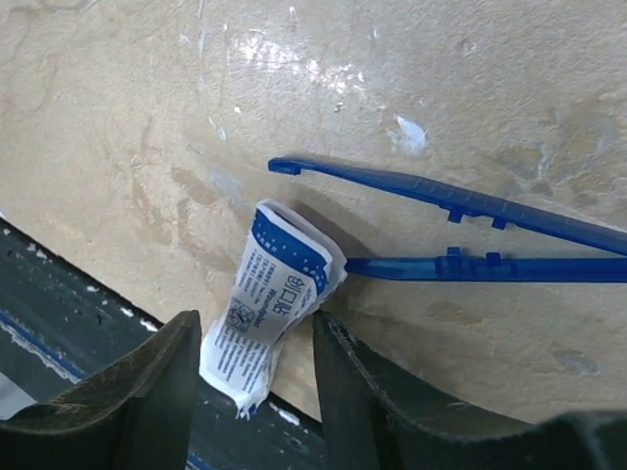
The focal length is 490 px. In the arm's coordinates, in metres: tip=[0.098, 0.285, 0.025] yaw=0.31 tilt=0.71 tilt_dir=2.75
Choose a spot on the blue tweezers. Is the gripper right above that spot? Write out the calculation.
Blue tweezers: at (455, 266)
Where the gripper would land: (257, 320)
Offset right in the picture ≈ 0.052 m
Offset up in the picture ≈ 0.028 m
Picture right, in the arm's axes = (cos(yaw), sin(yaw)) = (cos(0.31), sin(0.31)) = (0.952, 0.305)
Picture up, in the arm's axes = (-sin(yaw), cos(yaw)) = (-0.305, 0.952)
Move = offset right × picture right + offset up × picture up = 0.052 × (0.952, 0.305) + 0.028 × (-0.305, 0.952) = (0.041, 0.043) m
Goal = tip + move = (0.098, 0.285) + (0.041, 0.043) = (0.139, 0.328) m
Length of the move = √(0.041² + 0.043²) = 0.059 m
Lined up (within 0.02 m)? 0.059 ≥ 0.02, so no
